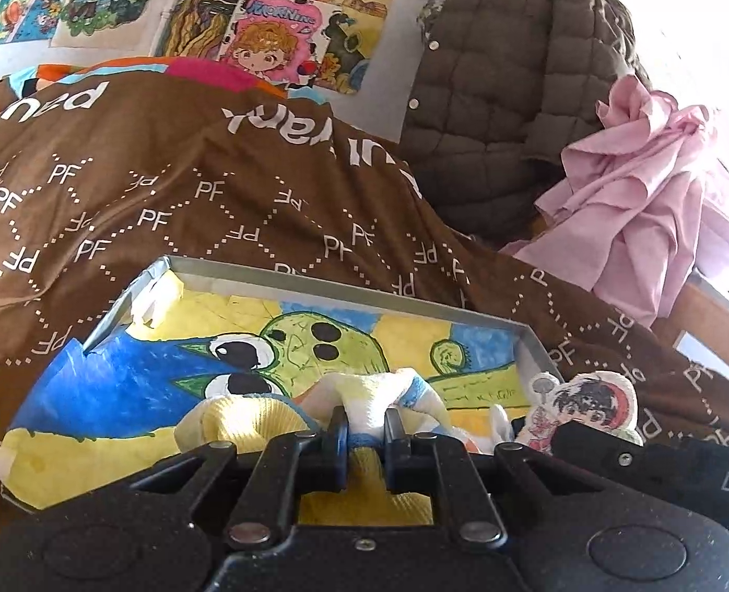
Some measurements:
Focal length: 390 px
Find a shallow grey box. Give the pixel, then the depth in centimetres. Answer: (361, 292), 35.0 cm
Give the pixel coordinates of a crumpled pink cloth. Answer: (648, 186)
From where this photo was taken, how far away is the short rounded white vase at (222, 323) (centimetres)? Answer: short rounded white vase not found
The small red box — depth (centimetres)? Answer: not found
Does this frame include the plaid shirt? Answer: no
